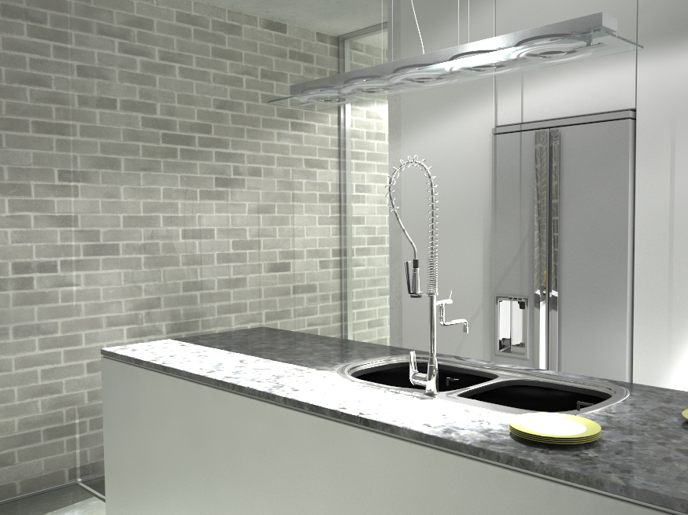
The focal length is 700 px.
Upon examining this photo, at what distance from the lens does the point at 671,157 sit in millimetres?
3137

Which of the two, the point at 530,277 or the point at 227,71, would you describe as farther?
the point at 227,71

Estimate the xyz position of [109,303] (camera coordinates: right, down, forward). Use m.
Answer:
(-1.43, 0.28, 4.23)

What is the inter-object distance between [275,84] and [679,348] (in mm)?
3260

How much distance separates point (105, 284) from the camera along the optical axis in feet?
13.8

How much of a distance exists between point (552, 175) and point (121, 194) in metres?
2.53

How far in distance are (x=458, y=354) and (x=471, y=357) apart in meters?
0.09

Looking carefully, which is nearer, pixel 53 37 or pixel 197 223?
pixel 53 37

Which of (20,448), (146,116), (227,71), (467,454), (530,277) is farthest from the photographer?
(227,71)

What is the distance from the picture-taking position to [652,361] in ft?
10.6

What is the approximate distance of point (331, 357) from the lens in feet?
9.13

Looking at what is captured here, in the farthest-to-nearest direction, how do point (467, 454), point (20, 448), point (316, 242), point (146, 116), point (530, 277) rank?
point (316, 242)
point (146, 116)
point (20, 448)
point (530, 277)
point (467, 454)

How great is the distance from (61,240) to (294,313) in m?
1.84

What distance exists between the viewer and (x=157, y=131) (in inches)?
174

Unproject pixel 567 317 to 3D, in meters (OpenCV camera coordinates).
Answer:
(1.11, 0.30, 3.48)

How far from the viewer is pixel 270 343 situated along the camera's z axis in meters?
3.12

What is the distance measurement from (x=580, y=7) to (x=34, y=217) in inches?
122

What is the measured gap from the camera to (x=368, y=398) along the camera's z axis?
2.11 metres

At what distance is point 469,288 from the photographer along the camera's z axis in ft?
12.9

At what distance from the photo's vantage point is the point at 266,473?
7.31 feet

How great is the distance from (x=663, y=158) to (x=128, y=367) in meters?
2.51

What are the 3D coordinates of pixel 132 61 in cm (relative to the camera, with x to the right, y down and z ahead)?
(-130, -121, 430)
